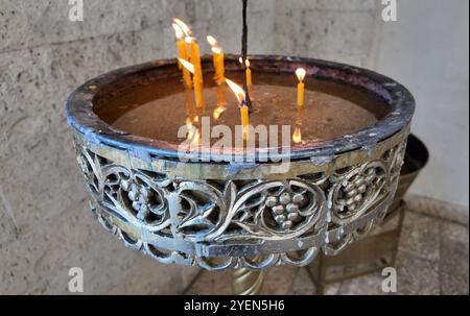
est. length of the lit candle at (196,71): 4 in
